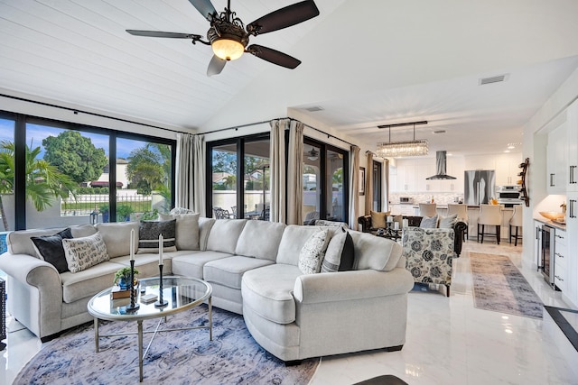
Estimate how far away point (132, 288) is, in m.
2.170
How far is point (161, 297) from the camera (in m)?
2.244
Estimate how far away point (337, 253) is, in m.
2.436
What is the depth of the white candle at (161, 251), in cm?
227.7
